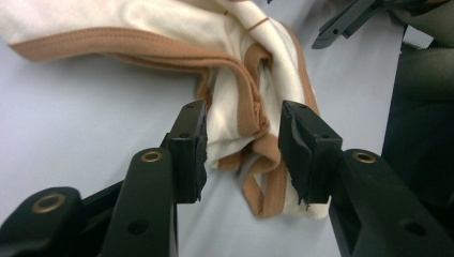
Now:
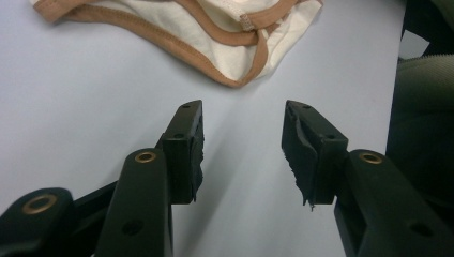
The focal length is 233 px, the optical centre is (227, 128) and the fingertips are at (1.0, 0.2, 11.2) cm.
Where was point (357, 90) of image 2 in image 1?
[357, 86]
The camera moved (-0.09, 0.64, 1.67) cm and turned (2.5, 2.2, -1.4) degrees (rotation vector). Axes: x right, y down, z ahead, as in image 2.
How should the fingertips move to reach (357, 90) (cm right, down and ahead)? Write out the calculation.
Match in image 1: (357, 86)
Lens distortion: small
Corrected for the turn = (357, 86) rotated by (-2.5, -2.2, 1.4) degrees = (346, 100)
Disparity in x = 346 - 357 = -11 px
Pixels from centre = 346 - 227 = 119 px
Depth = (focal length × move right - pixels from centre × move ahead) / disparity = (233 × (-0.09) - 119 × 1.67) / (-11) = (-20.97 - 198.73) / (-11) = -219.7 / (-11) = 20.0 cm
Right of the camera = (x - centre x) × depth / focal length = (357 - 227) × 20.0 / 233 = 11.2 cm
Down from the camera = (y - centre y) × depth / focal length = (90 - 128) × 20.0 / 233 = -3.3 cm
From the fingertips = (right, down, depth) - fingertips = (11.2, -3.3, 20.0) - (1.0, 0.2, 11.2) = (10.2, -3.5, 8.8) cm
Would the fingertips close on that exact spot? no
